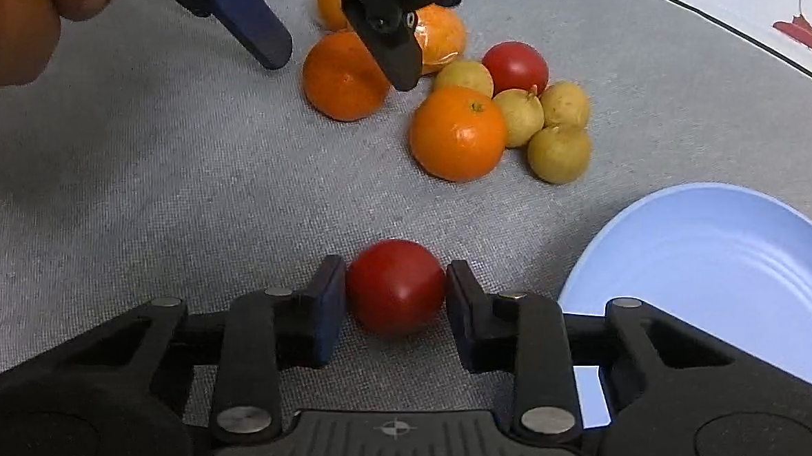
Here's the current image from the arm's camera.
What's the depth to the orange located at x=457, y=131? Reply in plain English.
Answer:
The depth is 0.195 m.
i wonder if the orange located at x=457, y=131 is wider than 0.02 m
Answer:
yes
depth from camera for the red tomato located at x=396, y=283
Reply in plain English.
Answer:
The camera is 0.149 m from the red tomato located at x=396, y=283.
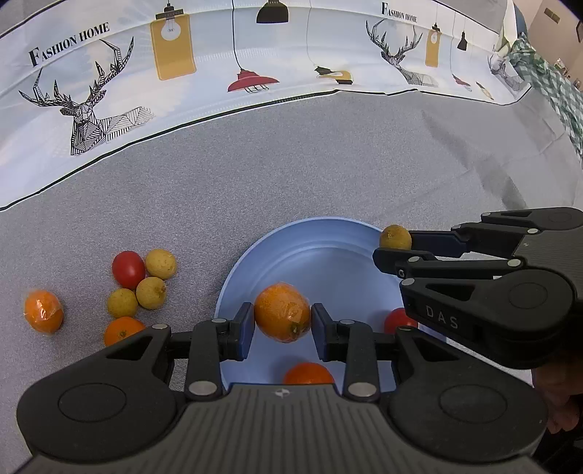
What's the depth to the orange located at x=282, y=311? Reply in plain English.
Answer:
The depth is 0.141 m.
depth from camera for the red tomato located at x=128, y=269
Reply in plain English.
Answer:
The camera is 0.197 m from the red tomato located at x=128, y=269.
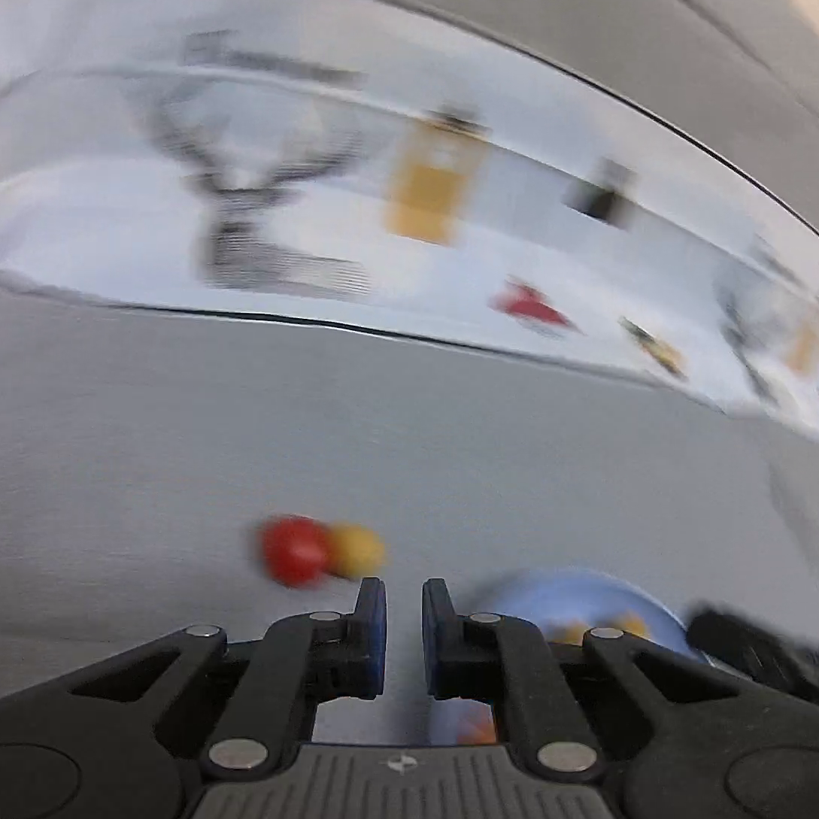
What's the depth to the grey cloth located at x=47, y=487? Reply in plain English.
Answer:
The depth is 0.222 m.
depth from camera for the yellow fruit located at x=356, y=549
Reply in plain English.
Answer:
The camera is 0.259 m from the yellow fruit located at x=356, y=549.
